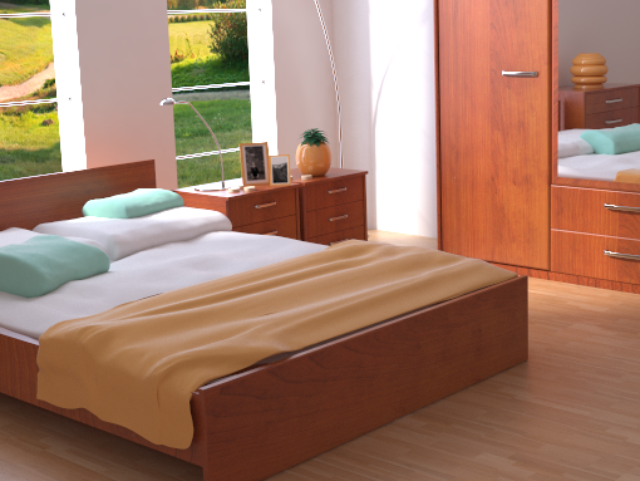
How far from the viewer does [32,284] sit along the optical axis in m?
3.62

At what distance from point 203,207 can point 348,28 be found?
1.69 meters

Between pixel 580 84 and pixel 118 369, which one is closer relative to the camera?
pixel 118 369

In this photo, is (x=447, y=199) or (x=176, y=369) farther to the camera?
(x=447, y=199)

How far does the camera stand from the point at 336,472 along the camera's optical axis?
115 inches

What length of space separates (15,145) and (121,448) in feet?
14.0

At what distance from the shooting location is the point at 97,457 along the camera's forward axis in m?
3.11

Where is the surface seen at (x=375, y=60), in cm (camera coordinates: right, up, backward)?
(30, 96, -593)

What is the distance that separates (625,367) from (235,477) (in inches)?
58.9

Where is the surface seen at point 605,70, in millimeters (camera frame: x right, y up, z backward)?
(1170, 694, -4494)

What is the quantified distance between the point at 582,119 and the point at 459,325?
153 centimetres

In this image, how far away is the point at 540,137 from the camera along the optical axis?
15.7 feet

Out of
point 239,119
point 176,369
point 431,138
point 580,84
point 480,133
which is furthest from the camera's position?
point 239,119

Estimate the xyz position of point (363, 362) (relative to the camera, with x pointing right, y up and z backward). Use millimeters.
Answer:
(123, -342, -3141)

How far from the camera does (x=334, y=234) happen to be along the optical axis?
17.3ft

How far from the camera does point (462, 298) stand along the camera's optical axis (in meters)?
3.46

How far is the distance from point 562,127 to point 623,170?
13.0 inches

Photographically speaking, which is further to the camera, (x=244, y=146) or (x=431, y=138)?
(x=431, y=138)

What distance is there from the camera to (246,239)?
14.4ft

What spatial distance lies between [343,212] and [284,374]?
2443 millimetres

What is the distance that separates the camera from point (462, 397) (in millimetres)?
3448

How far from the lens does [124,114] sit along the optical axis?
5.17 metres

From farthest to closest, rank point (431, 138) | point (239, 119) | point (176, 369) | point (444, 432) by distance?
point (239, 119) > point (431, 138) > point (444, 432) > point (176, 369)
